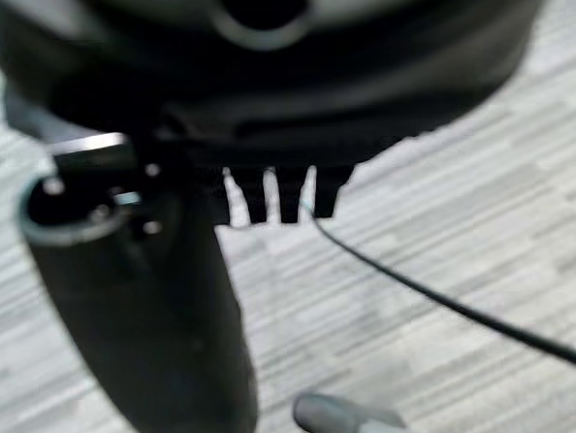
| pixel (451, 274) z distance from camera | 0.645 m |
| pixel (463, 157) z distance from camera | 0.736 m |
| pixel (526, 88) z distance from camera | 0.781 m |
| pixel (261, 155) z distance from camera | 0.067 m |
| pixel (524, 333) z distance from camera | 0.112 m |
| pixel (361, 242) z distance from camera | 0.697 m |
| depth reading for pixel (402, 201) | 0.717 m |
